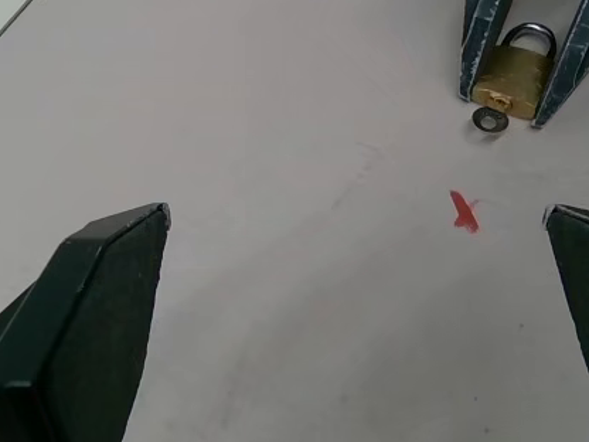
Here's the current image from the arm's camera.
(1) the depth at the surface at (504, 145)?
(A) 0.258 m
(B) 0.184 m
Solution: (B)
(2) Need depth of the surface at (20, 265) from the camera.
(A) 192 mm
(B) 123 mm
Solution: (A)
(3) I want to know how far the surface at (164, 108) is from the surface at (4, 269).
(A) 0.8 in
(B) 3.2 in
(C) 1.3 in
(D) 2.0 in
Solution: (B)
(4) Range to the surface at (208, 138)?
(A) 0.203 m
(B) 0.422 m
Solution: (A)
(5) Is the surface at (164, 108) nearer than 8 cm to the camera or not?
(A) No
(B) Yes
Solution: (A)
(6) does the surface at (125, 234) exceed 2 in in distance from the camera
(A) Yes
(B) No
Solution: (A)
